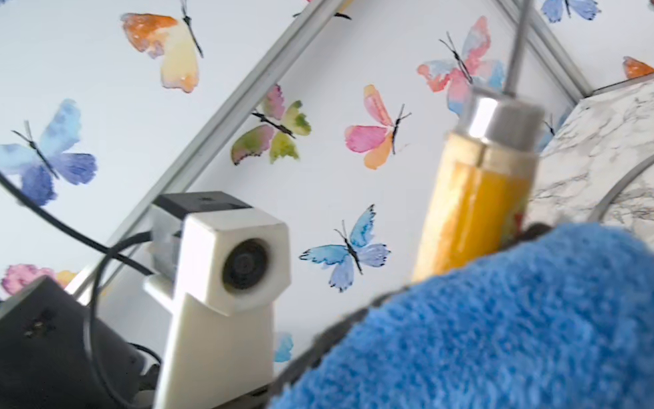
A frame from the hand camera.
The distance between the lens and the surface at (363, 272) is 29.1 inches.
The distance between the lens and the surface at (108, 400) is 8.3 inches.
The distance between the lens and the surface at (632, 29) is 23.1 inches.
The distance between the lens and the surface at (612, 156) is 20.4 inches.
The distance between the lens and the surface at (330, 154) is 29.0 inches.
